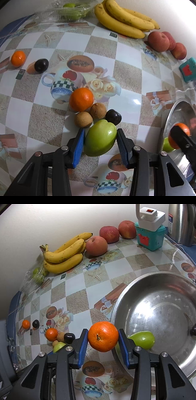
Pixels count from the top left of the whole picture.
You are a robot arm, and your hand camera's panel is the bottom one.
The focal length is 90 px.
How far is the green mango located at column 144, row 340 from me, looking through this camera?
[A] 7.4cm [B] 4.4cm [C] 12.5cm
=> [C] 12.5cm
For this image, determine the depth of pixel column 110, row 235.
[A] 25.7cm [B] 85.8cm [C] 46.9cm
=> [A] 25.7cm
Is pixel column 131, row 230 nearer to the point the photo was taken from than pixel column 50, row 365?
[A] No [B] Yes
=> [A] No
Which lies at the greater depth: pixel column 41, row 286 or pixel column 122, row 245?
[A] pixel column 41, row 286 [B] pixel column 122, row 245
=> [A] pixel column 41, row 286
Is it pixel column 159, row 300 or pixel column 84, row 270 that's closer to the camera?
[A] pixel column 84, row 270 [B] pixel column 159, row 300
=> [B] pixel column 159, row 300
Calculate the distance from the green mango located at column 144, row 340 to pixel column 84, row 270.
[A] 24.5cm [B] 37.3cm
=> [A] 24.5cm
